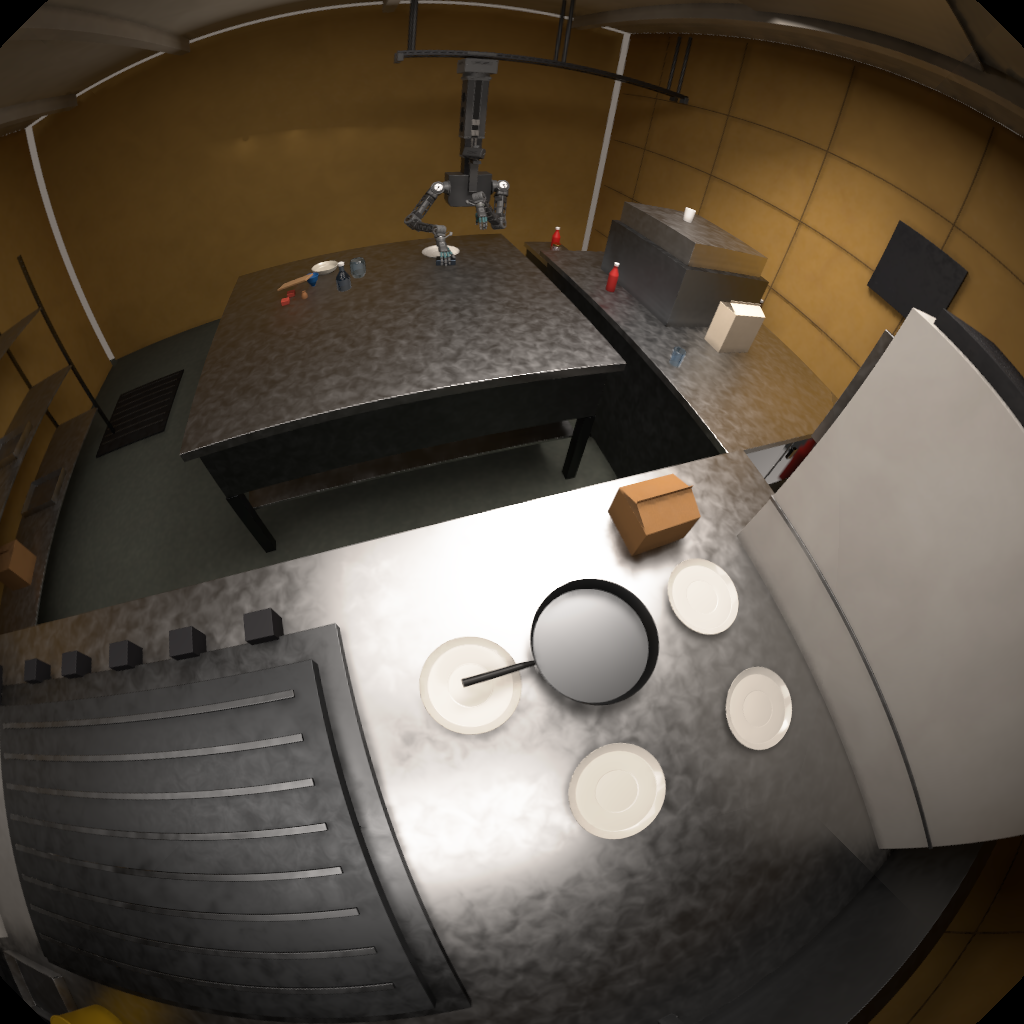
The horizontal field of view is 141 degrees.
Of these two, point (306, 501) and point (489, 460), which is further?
point (489, 460)

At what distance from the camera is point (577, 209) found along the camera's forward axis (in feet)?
13.431

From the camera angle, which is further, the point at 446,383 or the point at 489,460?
the point at 489,460

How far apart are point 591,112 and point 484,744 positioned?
5.462m

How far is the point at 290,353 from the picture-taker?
68.31 inches

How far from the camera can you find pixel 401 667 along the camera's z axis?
3.309ft

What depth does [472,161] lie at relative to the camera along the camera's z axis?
2162mm

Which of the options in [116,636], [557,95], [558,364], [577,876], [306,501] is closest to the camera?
[577,876]

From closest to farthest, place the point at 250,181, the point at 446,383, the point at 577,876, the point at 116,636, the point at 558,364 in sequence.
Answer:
the point at 577,876, the point at 116,636, the point at 446,383, the point at 558,364, the point at 250,181

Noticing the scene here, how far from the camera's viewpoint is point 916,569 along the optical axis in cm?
68.3

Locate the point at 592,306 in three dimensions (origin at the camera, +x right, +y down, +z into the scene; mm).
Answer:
(502, -1282, 2351)

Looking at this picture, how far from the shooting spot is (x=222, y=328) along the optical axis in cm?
186.9

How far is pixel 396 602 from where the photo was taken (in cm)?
110.8

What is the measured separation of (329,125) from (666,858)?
527.3 cm

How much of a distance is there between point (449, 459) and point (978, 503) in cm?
222.0

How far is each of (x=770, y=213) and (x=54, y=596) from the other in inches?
237.16

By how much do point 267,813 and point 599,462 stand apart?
262.6cm

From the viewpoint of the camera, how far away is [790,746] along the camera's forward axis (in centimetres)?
93.0

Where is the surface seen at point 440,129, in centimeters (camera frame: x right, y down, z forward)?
(-71.1, -380.2, 286.1)

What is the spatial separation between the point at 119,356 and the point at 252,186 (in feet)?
8.621

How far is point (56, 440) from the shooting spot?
2.013m

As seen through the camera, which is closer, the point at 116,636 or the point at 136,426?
the point at 116,636

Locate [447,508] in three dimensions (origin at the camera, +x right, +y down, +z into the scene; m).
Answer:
(-0.384, -0.021, 2.458)
